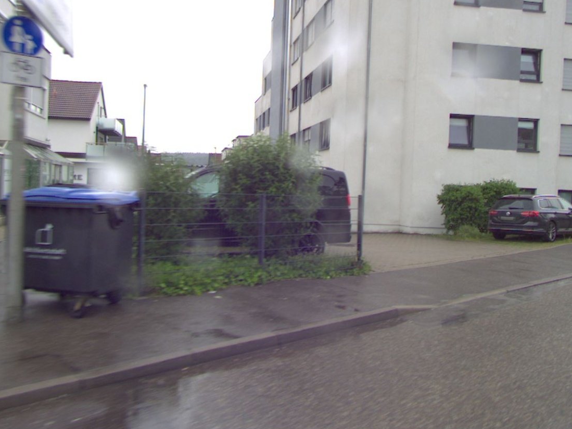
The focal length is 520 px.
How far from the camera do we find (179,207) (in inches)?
326

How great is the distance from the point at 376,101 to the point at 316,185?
1390 centimetres

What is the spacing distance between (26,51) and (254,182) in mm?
4294

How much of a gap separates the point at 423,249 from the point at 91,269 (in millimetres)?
10442

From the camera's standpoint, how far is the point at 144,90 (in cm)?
2347

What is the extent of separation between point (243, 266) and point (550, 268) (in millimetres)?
6788

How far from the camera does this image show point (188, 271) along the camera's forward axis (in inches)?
275

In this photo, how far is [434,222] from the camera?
21615 mm

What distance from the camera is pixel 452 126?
21.8 metres

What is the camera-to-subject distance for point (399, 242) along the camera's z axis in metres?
16.9

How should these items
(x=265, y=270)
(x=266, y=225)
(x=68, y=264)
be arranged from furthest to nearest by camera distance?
(x=266, y=225)
(x=265, y=270)
(x=68, y=264)

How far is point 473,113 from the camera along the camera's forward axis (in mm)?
22291

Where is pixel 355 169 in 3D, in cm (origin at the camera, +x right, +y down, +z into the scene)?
(289, -180, 2185)

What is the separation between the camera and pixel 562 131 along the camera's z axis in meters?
22.5

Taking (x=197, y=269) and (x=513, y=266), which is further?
(x=513, y=266)

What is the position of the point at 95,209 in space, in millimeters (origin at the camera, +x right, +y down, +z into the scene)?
(-1973, -54, 5227)

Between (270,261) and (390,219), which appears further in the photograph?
(390,219)

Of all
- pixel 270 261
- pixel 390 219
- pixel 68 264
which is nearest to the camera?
pixel 68 264

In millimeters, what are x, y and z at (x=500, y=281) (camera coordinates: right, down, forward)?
(3683, 1097, 9241)

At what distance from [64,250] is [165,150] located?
10.3 ft

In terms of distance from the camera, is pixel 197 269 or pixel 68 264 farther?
pixel 197 269

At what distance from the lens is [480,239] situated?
17.1 metres

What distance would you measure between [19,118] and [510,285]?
2070 cm
